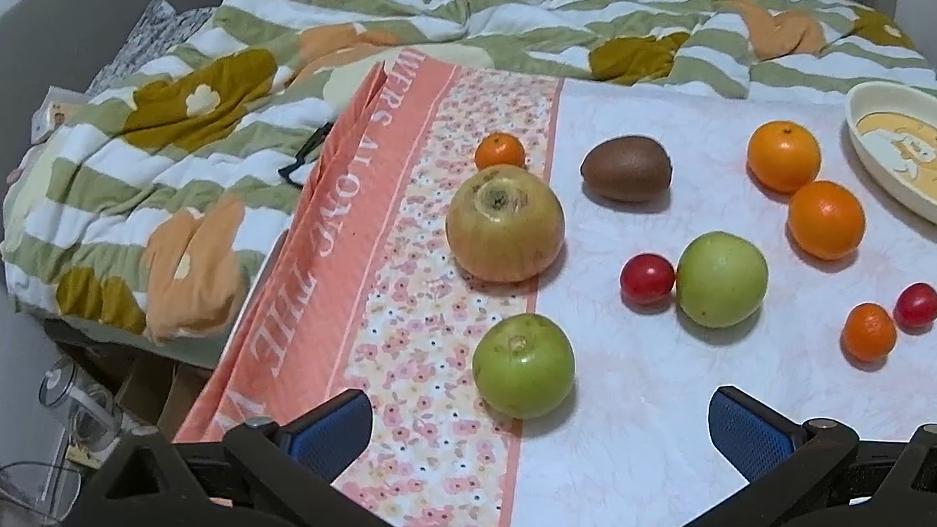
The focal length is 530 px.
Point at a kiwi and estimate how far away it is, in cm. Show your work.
Pixel: (626, 169)
Edge pixels: (580, 169), (671, 169)
Size in the image = 671 - 580 = 91 px
Physical size ≈ 6.4 cm
Depth = focal length · physical size / size in the image = 530 · 6.4 / 91 = 37.3 cm
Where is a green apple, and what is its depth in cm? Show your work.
Pixel: (720, 274)
Edge pixels: (705, 327), (735, 235)
Size in the image = √((735 - 705)² + (327 - 235)²) = 97 px
Physical size ≈ 5.5 cm
Depth = focal length · physical size / size in the image = 530 · 5.5 / 97 = 30.1 cm
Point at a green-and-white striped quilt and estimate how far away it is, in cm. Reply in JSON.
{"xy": [146, 220], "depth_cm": 67.0}
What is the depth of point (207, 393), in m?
0.234
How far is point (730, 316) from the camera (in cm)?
28.0
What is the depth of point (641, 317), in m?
0.312
